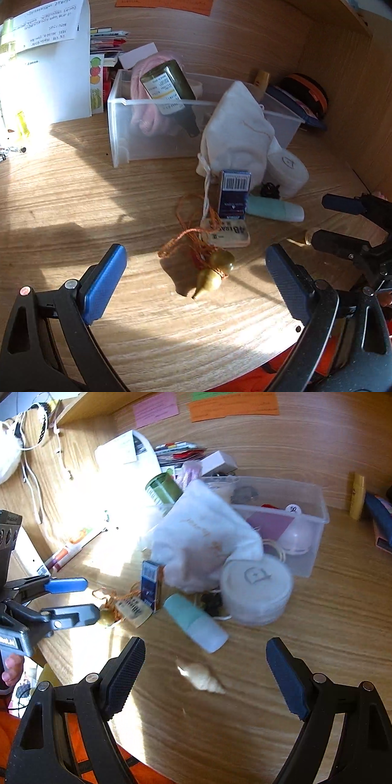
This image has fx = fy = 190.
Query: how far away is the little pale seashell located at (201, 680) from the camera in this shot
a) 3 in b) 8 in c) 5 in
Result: c)
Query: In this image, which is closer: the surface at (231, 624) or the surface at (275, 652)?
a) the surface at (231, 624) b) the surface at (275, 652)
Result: b)
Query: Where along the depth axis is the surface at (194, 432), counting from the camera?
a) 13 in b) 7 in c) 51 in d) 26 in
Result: a)
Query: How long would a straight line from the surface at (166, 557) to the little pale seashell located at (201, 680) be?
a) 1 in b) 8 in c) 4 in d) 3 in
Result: c)
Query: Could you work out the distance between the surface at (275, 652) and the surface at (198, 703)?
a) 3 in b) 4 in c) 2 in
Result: a)
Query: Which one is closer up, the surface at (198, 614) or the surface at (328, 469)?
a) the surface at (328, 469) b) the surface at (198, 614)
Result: b)
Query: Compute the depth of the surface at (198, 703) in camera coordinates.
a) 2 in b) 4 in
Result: b)
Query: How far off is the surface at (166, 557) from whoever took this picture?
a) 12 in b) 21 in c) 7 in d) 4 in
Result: c)
